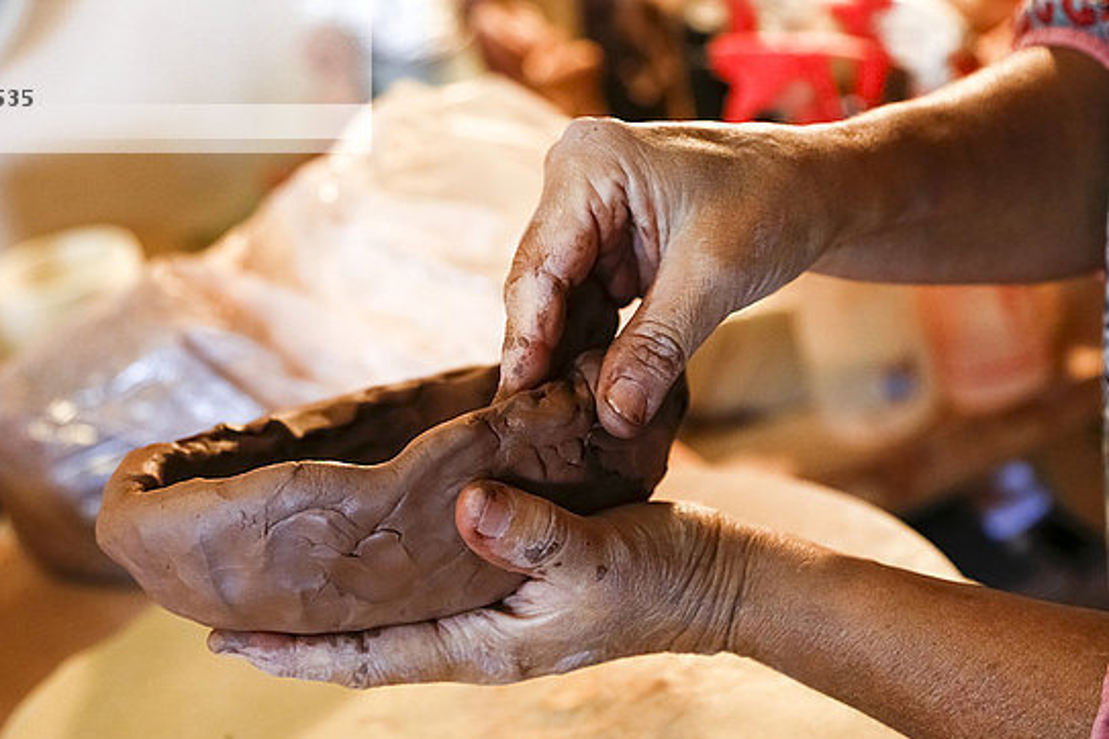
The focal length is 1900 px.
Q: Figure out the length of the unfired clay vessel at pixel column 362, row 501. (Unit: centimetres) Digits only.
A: 18.5
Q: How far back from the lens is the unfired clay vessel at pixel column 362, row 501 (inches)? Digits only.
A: 23.3
